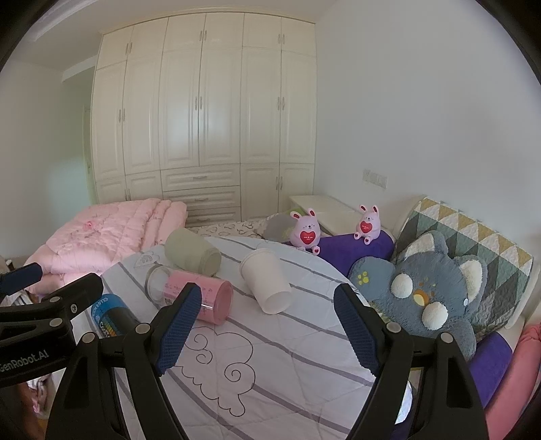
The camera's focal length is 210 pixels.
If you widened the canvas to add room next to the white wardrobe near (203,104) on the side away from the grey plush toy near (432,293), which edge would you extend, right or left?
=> left
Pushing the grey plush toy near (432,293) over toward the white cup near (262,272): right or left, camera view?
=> left
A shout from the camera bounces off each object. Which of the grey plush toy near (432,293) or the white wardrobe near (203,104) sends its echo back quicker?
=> the grey plush toy
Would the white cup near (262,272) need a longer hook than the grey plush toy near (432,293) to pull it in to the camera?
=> no
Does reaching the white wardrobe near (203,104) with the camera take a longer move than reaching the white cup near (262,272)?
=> yes
